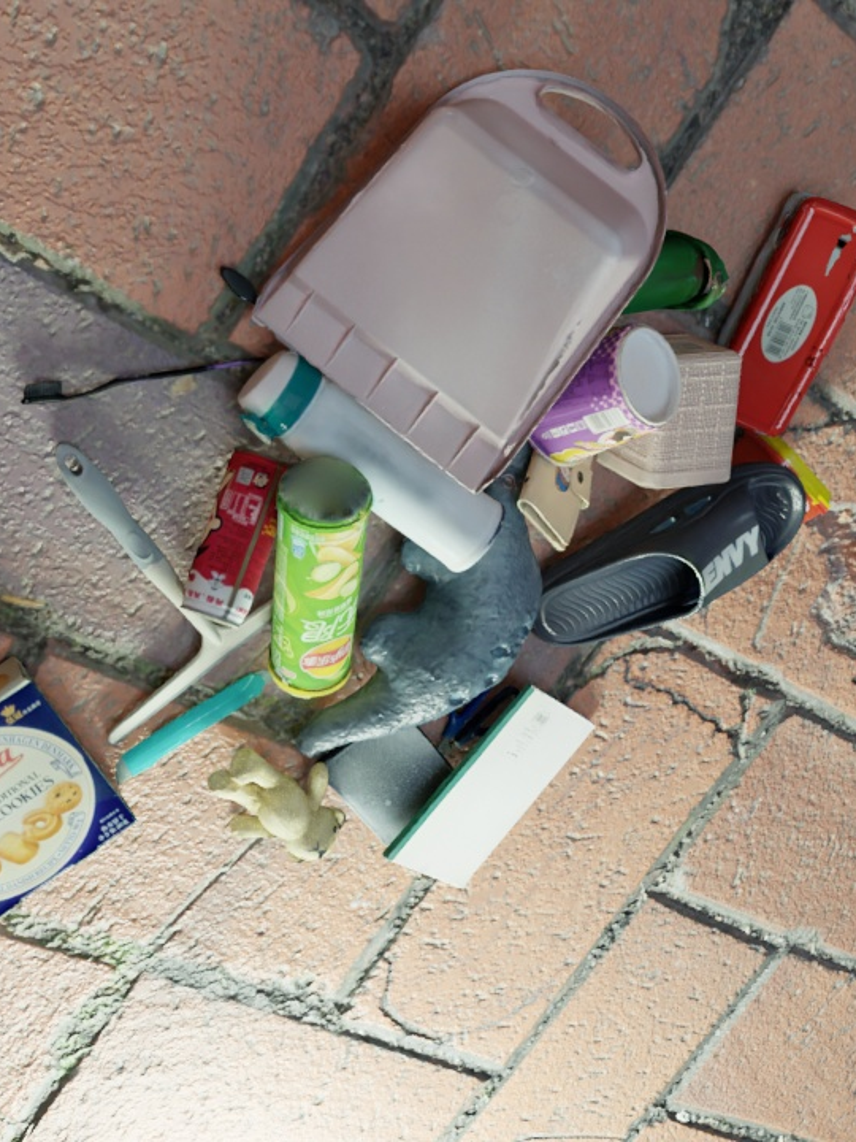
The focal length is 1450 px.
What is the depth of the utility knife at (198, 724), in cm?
123.2
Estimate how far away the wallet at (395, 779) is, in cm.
132.8
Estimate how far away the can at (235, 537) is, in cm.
112.1
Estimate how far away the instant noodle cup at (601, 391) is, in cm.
116.5
